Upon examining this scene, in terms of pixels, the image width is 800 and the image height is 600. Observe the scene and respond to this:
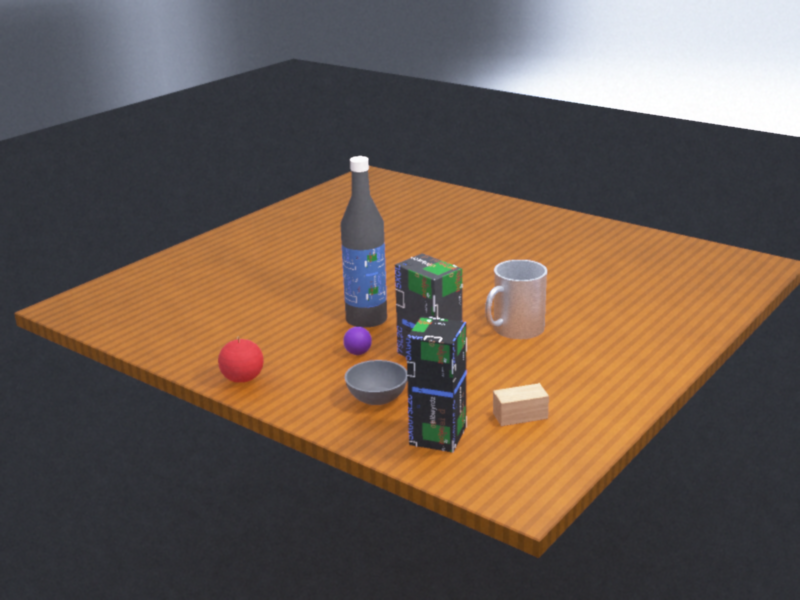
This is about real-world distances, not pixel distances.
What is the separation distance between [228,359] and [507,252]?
72.3 centimetres

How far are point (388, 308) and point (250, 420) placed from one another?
16.36 inches

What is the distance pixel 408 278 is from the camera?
1638mm

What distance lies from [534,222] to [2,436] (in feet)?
5.893

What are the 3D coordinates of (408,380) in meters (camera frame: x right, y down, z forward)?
(0.012, 0.113, 1.427)

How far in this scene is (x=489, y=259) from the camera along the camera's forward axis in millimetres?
2074

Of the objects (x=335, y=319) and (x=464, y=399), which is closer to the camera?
(x=464, y=399)

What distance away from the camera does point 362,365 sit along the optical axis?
1.617 metres

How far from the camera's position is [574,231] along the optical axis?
219.8cm

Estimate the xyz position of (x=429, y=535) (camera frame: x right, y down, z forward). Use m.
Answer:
(0.075, 0.600, 2.586)

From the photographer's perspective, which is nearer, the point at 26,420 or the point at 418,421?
the point at 418,421

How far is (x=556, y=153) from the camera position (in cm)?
539.6

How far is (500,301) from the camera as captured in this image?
1.748m

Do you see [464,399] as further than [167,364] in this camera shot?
No

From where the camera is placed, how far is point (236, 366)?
1612 millimetres

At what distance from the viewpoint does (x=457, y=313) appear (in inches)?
65.25

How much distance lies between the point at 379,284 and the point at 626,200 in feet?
10.383
